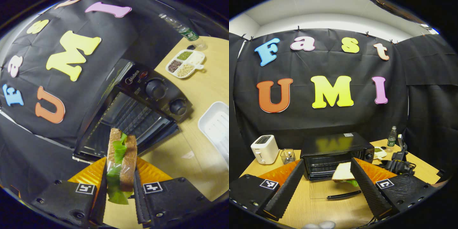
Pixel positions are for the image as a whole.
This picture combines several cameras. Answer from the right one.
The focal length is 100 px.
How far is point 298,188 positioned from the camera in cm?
30.5

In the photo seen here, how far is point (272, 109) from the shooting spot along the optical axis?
1.981 feet

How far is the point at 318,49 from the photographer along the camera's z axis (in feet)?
2.16

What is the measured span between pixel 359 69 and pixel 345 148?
2.353 feet

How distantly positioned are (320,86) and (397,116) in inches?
31.69

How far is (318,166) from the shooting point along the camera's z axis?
0.44 m

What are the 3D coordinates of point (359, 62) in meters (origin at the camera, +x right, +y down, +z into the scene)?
(0.154, -0.518, 0.772)

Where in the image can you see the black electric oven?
(334,152)

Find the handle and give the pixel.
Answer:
(344,195)

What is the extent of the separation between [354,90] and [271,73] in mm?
668

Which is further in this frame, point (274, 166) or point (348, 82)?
point (348, 82)

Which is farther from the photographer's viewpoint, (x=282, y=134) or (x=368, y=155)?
(x=282, y=134)

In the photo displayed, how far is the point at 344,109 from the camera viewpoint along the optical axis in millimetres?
767

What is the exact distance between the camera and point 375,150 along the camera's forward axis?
24.99 inches

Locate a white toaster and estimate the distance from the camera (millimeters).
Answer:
(264, 152), 390 millimeters

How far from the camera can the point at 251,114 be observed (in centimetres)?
54.3

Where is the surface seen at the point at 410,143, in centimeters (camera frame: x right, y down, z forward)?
(75.0, 34.1, 89.6)

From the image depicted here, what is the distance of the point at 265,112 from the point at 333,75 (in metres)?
0.61

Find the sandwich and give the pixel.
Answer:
(344, 172)

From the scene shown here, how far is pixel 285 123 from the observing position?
0.64 metres
